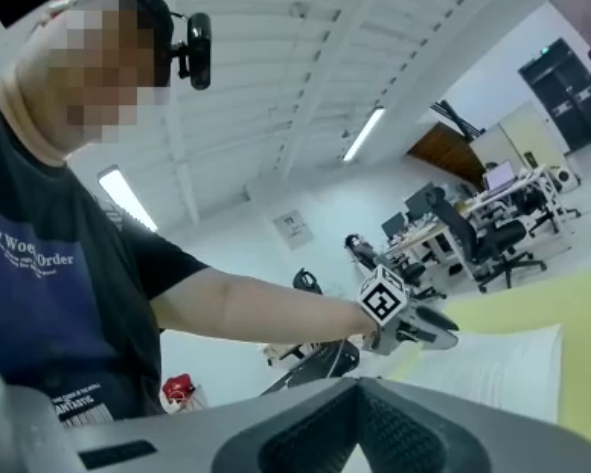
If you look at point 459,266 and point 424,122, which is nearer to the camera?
point 459,266

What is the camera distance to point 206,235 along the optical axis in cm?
352.3

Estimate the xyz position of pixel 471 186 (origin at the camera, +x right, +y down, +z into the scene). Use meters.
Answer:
(4.749, -1.560, 5.176)

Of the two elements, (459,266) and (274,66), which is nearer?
(274,66)

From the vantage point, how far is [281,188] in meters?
3.983

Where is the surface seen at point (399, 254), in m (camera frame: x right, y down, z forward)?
(1.420, 0.219, 2.920)

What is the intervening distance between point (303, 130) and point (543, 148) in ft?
15.544

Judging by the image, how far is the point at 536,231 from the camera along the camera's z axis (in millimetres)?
1821

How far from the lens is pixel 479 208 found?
1.789m

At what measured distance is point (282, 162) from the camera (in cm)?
373.8

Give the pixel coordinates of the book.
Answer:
(507, 365)

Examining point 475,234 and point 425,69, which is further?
point 425,69

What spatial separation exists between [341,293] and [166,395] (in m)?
2.782

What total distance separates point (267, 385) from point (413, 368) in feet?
10.462

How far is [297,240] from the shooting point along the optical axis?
12.064 ft

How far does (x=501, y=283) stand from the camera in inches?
60.79

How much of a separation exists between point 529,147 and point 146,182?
21.413 ft

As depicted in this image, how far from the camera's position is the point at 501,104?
4.401 meters
